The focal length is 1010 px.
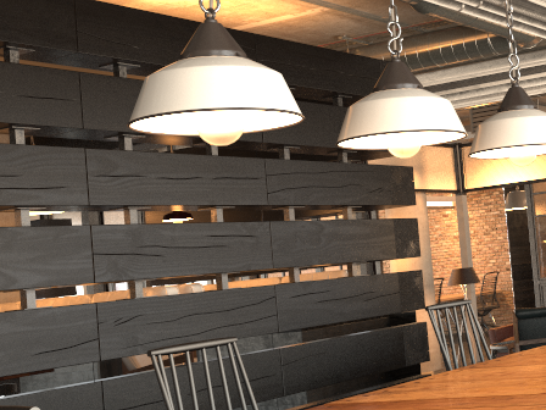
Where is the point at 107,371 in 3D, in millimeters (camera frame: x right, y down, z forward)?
(-765, 836, 5744)

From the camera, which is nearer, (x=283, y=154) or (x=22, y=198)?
(x=22, y=198)

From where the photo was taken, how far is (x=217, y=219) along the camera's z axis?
647 centimetres

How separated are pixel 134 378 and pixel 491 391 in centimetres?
295

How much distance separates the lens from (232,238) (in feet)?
20.9

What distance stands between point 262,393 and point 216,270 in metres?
0.79

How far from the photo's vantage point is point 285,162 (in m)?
6.75

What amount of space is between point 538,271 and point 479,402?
10.6m

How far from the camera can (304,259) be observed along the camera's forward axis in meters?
6.77

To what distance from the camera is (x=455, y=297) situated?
16771 millimetres

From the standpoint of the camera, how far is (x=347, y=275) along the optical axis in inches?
288

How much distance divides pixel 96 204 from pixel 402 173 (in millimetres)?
2557

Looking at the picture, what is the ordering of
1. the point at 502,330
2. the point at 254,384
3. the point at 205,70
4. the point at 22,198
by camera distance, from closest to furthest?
the point at 205,70, the point at 22,198, the point at 254,384, the point at 502,330

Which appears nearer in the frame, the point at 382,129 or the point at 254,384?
the point at 382,129

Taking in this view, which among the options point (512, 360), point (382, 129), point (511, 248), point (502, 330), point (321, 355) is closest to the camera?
point (382, 129)

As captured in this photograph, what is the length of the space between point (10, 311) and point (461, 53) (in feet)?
12.3

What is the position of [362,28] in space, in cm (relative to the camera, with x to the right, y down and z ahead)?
(66, -136, 813)

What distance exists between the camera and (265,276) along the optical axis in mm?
16417

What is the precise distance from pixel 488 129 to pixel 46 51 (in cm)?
300

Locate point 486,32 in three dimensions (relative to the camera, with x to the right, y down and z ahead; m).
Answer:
(1.37, -1.17, 6.85)

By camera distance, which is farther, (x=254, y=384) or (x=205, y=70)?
(x=254, y=384)

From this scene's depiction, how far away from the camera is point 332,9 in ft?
24.7

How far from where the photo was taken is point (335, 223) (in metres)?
7.03
